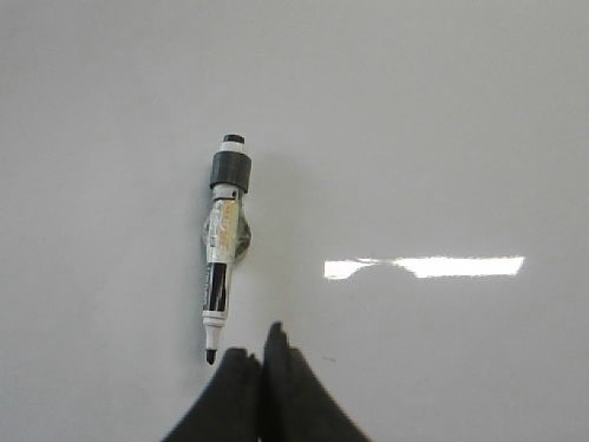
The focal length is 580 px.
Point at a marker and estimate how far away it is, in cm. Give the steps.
Pixel: (222, 248)
Edges: (225, 319), (228, 134)
Size in the image = √((228 − 225)² + (319 − 134)²) = 185 px
True size ≈ 11.3 cm
Distance from the camera = focal length × true size / size in the image = 580 × 11.3 / 185 = 35.4 cm
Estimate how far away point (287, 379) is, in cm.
10.7
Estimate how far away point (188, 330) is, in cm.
36.3
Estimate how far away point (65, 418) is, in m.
0.359
